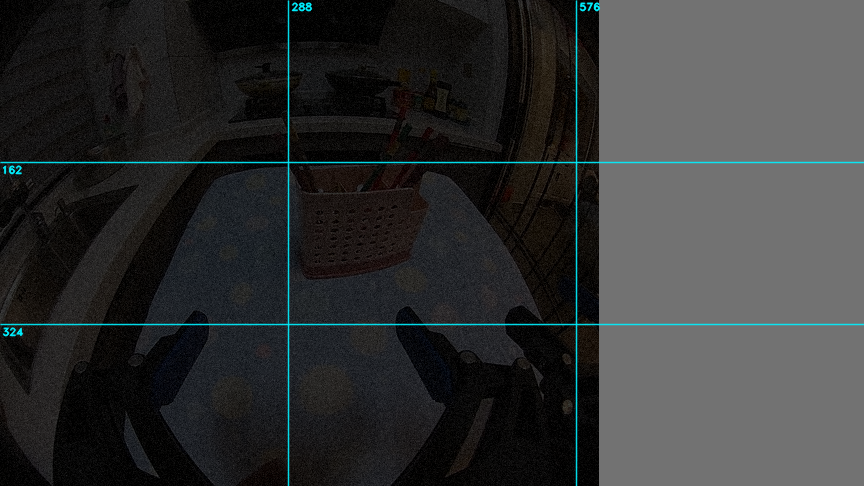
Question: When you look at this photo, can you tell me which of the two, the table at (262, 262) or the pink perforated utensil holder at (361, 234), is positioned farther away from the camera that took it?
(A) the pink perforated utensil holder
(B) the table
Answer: (B) the table

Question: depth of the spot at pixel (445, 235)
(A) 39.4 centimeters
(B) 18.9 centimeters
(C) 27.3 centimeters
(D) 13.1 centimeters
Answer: (A) 39.4 centimeters

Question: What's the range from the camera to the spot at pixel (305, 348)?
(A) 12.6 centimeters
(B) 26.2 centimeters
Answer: (B) 26.2 centimeters

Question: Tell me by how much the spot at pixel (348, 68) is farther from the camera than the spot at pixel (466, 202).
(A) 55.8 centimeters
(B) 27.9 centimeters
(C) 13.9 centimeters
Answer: (A) 55.8 centimeters

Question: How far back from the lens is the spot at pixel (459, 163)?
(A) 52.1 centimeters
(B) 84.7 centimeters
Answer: (B) 84.7 centimeters

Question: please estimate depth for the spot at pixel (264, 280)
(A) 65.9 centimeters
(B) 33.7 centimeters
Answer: (B) 33.7 centimeters

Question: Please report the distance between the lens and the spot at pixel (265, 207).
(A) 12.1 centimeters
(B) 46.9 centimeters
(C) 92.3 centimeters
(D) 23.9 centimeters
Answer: (B) 46.9 centimeters

